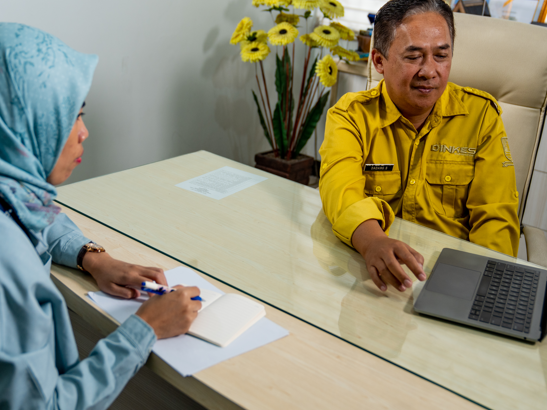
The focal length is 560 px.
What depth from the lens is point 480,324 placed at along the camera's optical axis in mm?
1066

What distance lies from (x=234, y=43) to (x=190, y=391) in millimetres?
2263

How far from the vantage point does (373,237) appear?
1266 millimetres

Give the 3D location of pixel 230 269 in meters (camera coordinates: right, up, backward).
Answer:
(-0.10, -0.14, -1.22)

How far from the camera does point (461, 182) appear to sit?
1.67 metres

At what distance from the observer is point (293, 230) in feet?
4.70

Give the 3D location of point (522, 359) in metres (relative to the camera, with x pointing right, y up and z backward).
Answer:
(0.43, -0.27, -1.00)

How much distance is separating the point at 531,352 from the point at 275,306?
0.46m

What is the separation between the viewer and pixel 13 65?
0.80 m

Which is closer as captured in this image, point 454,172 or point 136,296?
point 136,296

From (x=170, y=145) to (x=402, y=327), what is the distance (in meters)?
2.24

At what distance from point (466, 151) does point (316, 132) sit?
6.94 feet

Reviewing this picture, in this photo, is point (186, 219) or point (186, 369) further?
point (186, 219)

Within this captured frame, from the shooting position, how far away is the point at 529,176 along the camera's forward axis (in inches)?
70.8

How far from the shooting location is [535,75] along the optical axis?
1.70 meters

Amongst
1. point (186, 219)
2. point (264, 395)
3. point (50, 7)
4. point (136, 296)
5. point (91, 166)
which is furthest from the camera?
point (91, 166)

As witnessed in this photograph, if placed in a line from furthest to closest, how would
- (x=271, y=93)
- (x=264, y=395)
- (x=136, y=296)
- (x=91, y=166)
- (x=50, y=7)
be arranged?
(x=271, y=93), (x=91, y=166), (x=50, y=7), (x=136, y=296), (x=264, y=395)

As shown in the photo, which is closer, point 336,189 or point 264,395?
point 264,395

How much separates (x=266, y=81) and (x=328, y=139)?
2.00 m

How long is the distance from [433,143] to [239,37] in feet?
4.94

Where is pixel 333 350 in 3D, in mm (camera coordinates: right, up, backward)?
(103, -253, -993)

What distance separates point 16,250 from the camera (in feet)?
2.57

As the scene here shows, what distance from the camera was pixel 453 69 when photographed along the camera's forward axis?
5.85ft
